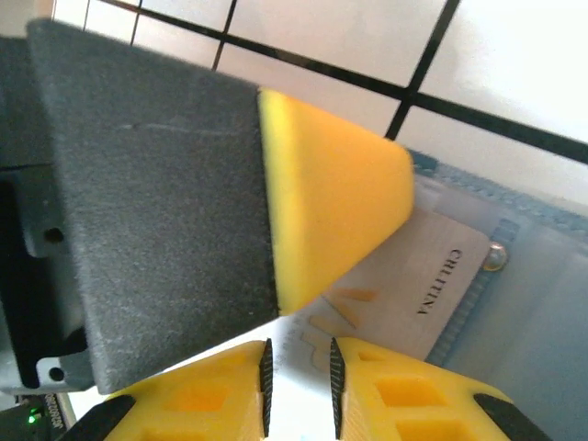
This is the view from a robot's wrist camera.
What's the hand-relative offset to the pale card near 412,285? No need to be exact. Use a full sentence.
Answer:
The fingertips will meet the pale card near 412,285 after a gripper-frame move of 3 centimetres right, 1 centimetre up and 2 centimetres forward.
